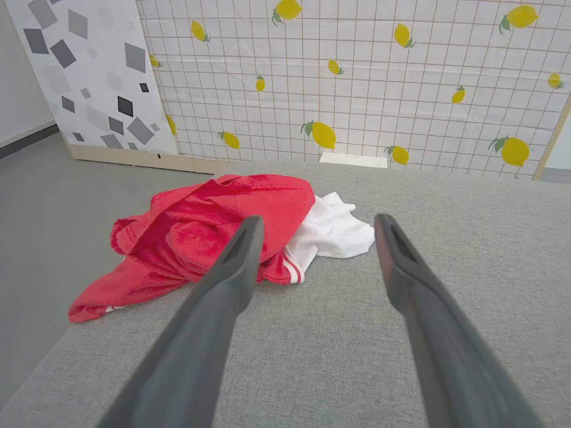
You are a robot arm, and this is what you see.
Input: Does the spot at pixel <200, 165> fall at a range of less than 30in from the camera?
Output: no
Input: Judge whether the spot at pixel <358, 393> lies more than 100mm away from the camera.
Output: yes
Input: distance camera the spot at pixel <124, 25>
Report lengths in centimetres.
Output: 91.2cm
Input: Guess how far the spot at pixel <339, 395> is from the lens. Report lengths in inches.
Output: 7.9in
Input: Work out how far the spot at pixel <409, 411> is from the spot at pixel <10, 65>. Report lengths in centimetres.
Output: 200.8cm
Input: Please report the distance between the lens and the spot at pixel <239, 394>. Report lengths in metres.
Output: 0.208m
